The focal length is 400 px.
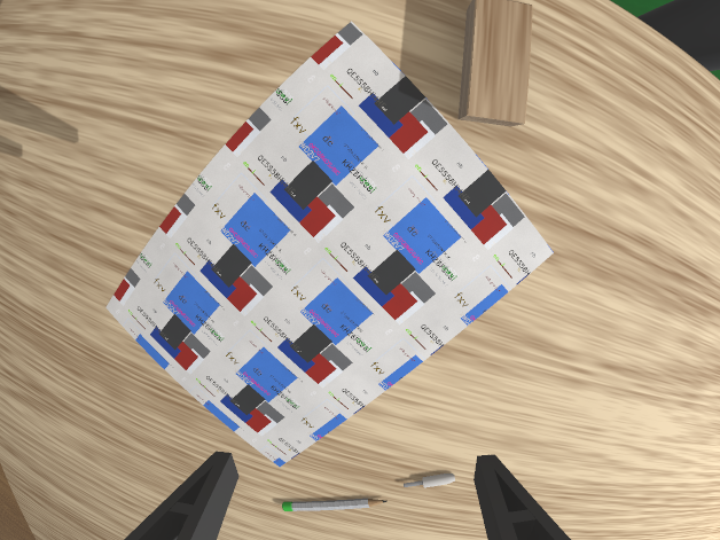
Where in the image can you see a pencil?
(330, 505)

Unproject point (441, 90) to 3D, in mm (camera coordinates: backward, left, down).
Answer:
(-232, -50, -115)

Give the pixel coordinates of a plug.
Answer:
(433, 480)

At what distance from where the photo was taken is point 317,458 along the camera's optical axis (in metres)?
0.324

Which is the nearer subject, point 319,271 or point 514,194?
point 514,194

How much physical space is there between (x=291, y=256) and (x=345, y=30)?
0.156 metres

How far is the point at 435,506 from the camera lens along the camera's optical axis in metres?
0.335

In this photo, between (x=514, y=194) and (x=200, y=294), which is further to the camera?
(x=200, y=294)

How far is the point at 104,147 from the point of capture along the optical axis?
0.259 metres

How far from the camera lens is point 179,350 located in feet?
0.992

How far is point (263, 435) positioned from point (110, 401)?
0.545 feet

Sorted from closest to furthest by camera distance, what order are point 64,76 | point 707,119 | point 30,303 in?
point 707,119 → point 64,76 → point 30,303

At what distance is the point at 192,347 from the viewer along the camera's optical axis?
0.986ft

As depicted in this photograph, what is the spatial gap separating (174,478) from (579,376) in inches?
16.10

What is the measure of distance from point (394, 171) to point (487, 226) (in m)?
0.072

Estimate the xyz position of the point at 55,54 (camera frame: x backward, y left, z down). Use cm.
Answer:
(-23.8, 26.9, -18.1)

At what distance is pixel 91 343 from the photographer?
0.312 metres

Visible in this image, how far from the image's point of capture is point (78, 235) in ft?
0.924

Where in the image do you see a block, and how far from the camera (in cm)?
(495,61), 19.5 cm

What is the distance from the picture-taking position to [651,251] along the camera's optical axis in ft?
0.814
